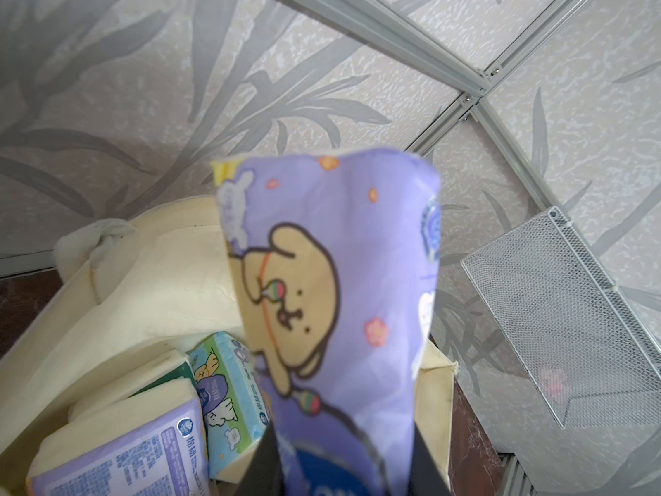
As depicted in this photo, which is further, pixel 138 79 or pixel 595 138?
pixel 595 138

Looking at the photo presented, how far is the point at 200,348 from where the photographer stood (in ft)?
1.129

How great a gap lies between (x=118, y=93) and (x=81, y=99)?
28 millimetres

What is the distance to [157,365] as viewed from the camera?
295mm

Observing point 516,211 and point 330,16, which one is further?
point 516,211

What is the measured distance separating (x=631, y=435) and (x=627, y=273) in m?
0.302

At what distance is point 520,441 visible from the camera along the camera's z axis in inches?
25.70

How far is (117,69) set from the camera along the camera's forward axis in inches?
9.87

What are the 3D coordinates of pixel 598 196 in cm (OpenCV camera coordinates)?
(48.9, -8.7, 46.9)

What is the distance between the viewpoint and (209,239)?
0.255m

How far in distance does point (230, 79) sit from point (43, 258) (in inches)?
12.56

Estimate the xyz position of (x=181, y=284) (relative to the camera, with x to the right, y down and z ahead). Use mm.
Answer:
(-140, 33, 275)

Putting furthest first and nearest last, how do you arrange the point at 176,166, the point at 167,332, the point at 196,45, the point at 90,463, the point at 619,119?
the point at 619,119 > the point at 176,166 > the point at 167,332 > the point at 196,45 > the point at 90,463

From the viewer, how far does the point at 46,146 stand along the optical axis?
10.98 inches

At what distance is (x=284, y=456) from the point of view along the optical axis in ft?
0.203

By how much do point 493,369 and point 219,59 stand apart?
78.9 cm

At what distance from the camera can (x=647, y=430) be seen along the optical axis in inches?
18.76

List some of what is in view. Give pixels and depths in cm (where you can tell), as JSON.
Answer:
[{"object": "green-white pack", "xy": [227, 399], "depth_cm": 29.2}, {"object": "purple tissue pack", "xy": [341, 279]}]
